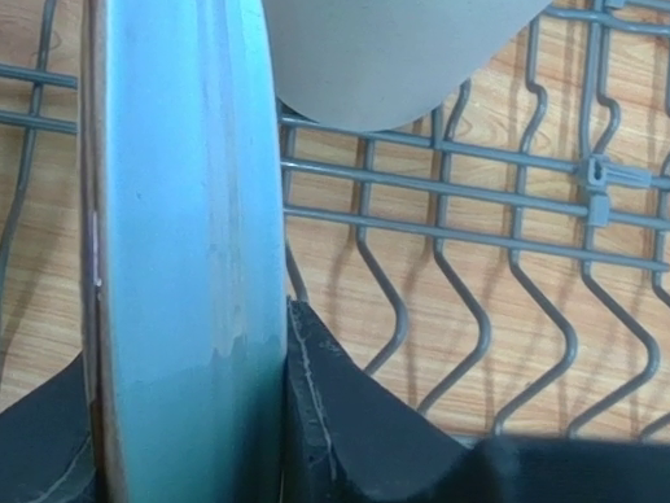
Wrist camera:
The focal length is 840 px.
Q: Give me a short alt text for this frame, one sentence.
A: A gripper holds a shiny blue-green dish edge-on over a grey wire rack on a wood-grain surface.
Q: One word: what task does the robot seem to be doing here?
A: Racking
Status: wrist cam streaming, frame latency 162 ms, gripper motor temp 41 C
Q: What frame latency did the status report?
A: 162 ms
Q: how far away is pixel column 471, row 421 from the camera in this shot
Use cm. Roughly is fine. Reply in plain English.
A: 31 centimetres or so.
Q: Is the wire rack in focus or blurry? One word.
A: Focused
